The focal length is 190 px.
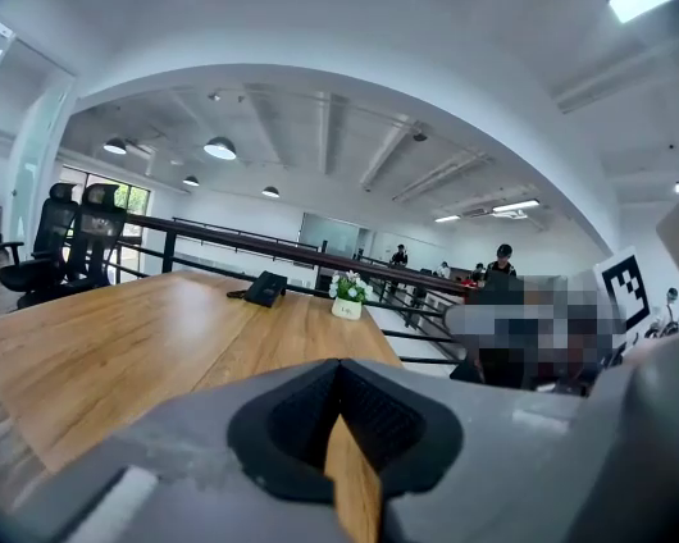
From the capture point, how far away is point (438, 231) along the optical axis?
603.7 cm

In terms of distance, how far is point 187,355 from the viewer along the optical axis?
1.077 ft

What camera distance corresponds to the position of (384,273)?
3.734ft

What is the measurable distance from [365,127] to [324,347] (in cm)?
429.8

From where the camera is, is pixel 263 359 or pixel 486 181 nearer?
pixel 263 359

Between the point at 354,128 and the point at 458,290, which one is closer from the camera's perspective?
the point at 458,290

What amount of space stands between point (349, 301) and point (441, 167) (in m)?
4.60

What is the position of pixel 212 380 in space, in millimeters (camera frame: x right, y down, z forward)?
(-233, 207, 293)

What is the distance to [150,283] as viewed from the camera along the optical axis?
565 mm

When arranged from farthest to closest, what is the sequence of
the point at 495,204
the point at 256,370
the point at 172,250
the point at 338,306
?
the point at 495,204
the point at 172,250
the point at 338,306
the point at 256,370

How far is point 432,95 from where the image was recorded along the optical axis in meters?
0.98

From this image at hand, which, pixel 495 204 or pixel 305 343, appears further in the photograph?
pixel 495 204

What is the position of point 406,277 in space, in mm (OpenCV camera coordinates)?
(412, 38, 1157)

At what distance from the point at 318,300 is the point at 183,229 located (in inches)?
37.19

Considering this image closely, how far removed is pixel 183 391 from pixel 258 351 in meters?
0.20

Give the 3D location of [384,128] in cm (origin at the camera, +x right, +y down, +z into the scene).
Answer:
(94.1, -285.3, 327.0)

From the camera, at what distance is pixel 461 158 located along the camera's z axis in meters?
3.21

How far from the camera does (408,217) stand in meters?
5.98

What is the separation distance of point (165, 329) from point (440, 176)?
520.6cm

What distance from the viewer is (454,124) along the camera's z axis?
110.5 centimetres

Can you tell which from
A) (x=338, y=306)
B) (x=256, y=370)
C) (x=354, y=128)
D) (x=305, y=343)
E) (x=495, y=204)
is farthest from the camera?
(x=495, y=204)

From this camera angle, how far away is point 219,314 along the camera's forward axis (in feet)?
1.80

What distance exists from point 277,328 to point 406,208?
20.537 ft
